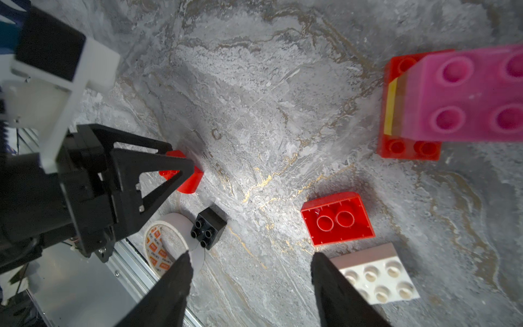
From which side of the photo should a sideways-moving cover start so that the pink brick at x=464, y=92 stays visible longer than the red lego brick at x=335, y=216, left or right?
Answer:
left
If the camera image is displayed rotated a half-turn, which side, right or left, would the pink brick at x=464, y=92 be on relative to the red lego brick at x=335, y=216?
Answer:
left
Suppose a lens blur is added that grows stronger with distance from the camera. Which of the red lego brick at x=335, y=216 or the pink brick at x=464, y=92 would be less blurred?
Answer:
the pink brick
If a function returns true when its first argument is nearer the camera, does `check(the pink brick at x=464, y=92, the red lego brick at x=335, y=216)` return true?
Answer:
yes
